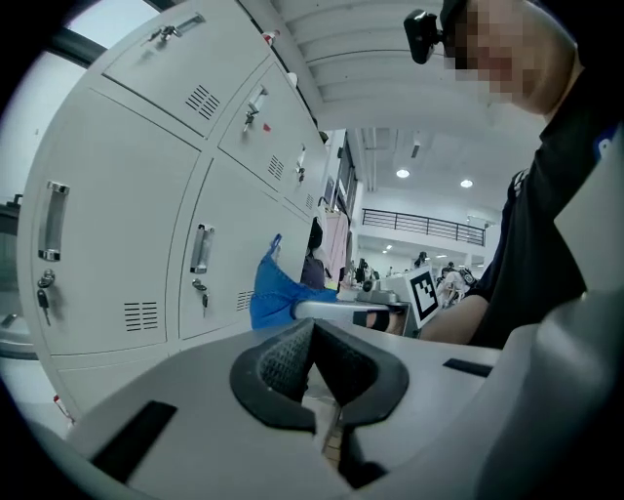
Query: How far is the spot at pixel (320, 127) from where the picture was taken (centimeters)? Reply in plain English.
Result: Estimated at 142 cm.
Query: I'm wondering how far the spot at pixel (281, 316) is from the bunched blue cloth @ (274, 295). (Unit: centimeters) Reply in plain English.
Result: ~2 cm
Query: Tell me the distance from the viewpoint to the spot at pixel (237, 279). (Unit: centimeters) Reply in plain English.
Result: Its depth is about 40 cm.
